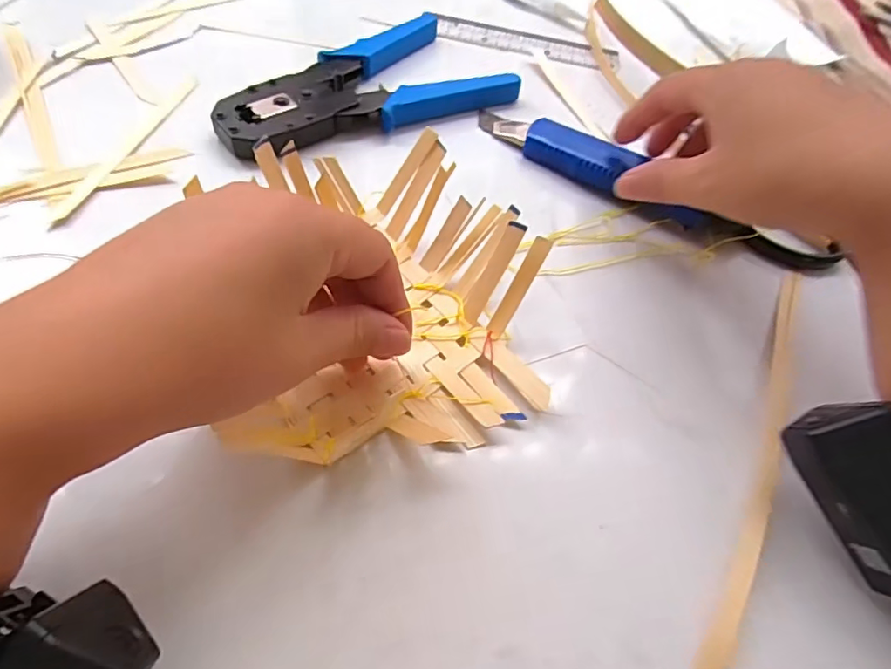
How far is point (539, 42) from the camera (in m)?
0.417
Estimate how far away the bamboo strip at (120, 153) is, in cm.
32.0
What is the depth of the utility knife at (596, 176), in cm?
33.1
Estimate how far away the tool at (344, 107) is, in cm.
35.9
